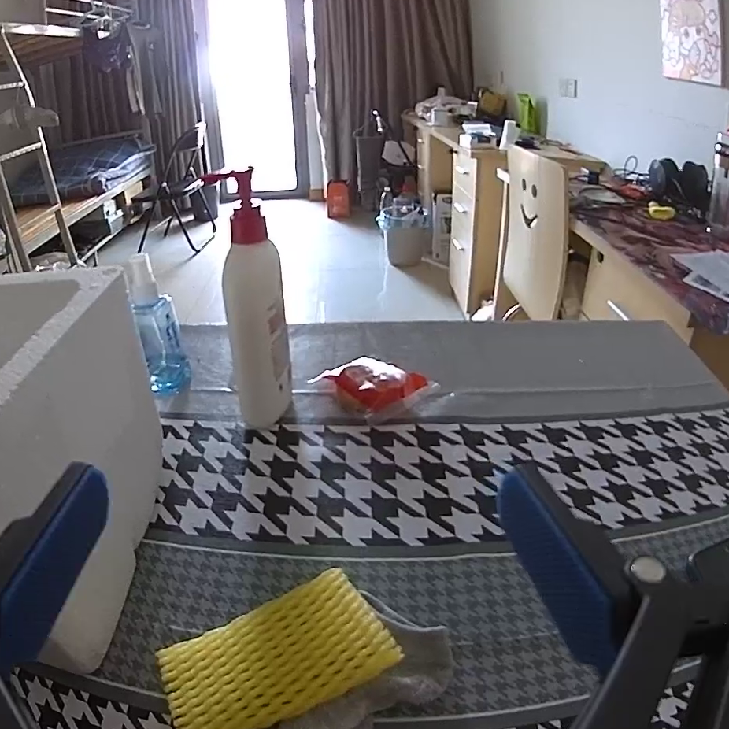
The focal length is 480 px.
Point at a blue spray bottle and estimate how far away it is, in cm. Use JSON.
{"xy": [160, 338], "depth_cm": 40.3}
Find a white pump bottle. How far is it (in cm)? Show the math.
Position in the image: (259, 331)
Edge pixels: (223, 302), (283, 294)
Span in the image = √((283 − 223)² + (302 − 294)²) = 61 px
Real span ≈ 4.3 cm
Depth = focal length × real span ÷ span in the image = 480 × 4.3 ÷ 61 = 33.8 cm
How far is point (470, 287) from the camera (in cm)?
183.4
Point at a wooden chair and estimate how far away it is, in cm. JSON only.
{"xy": [534, 228], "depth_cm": 102.3}
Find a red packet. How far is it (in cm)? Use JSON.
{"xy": [377, 386], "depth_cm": 37.8}
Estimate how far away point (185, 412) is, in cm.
39.8
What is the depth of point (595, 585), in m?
0.062
